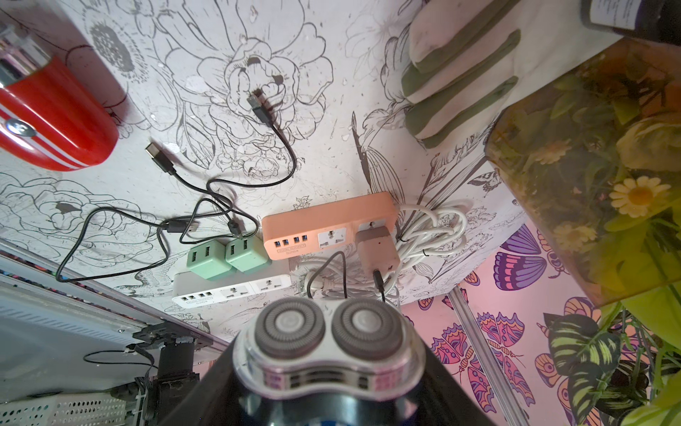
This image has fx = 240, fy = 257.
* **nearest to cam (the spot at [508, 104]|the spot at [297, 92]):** The spot at [297, 92]
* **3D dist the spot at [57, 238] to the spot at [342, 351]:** 31.7 cm
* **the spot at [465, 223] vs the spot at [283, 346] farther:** The spot at [465, 223]
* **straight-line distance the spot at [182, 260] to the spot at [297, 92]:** 25.5 cm
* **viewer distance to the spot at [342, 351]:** 6.2 cm
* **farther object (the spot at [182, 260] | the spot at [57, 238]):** The spot at [182, 260]
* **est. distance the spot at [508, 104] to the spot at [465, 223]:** 18.3 cm
